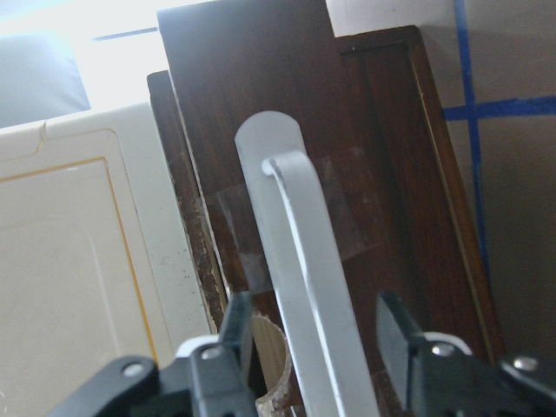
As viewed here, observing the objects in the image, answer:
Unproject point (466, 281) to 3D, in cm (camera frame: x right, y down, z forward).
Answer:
(13.6, 5.5, 30.3)

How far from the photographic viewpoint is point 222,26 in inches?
7.02

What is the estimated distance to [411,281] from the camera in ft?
0.970

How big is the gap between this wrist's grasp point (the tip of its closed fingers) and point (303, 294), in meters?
0.010

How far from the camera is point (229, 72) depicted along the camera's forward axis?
17.8cm

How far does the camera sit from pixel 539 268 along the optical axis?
25.4 centimetres

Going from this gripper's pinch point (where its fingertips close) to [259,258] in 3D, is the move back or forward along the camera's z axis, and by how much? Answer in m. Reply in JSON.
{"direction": "forward", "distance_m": 0.019}

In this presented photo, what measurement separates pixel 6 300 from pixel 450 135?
1.081 ft

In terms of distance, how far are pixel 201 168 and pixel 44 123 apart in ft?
0.559

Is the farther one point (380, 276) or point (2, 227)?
point (2, 227)

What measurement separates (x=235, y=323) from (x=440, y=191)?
22.5 cm

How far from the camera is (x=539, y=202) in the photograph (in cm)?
24.1

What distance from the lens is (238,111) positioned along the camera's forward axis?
7.03 inches

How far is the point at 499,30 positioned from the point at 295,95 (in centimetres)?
13.9

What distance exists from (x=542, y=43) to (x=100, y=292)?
0.300m

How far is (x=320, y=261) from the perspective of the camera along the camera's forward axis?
147 mm

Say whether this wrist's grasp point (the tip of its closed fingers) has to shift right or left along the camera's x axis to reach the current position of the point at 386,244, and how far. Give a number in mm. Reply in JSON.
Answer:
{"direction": "right", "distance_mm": 37}

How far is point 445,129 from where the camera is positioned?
0.305m

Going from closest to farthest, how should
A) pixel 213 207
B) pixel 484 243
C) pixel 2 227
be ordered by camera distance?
1. pixel 213 207
2. pixel 2 227
3. pixel 484 243

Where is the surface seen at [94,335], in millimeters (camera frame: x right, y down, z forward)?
(-127, 86, 270)

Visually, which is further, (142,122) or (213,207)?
(142,122)

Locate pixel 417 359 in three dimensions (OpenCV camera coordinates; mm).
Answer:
(34, 40, 106)

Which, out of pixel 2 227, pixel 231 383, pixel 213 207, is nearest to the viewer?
pixel 231 383

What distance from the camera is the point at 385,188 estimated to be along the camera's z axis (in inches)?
11.67

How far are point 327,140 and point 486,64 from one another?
136 millimetres

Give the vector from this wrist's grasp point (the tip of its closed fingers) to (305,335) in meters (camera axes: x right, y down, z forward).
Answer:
(-0.003, 0.015, 0.010)
